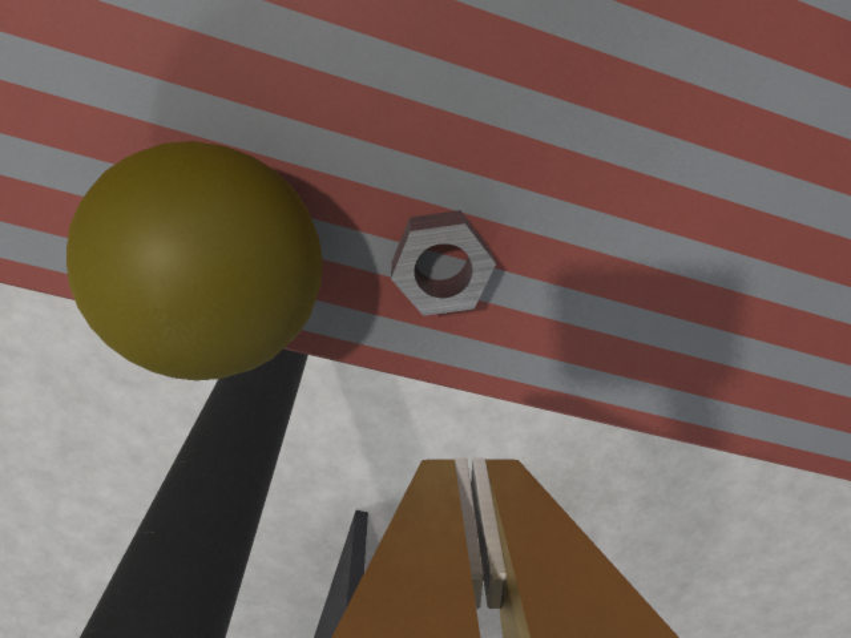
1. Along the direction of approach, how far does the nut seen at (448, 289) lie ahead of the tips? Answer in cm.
Looks like 8.1 centimeters.
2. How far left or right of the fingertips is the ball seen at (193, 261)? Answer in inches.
2.0 inches to the left, more or less.
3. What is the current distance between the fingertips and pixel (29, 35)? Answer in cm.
Around 14.9 centimeters to pixel (29, 35).
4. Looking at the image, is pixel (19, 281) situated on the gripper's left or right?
My answer: left.
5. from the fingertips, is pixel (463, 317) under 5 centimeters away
no
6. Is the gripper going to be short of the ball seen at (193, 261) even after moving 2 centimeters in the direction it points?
yes
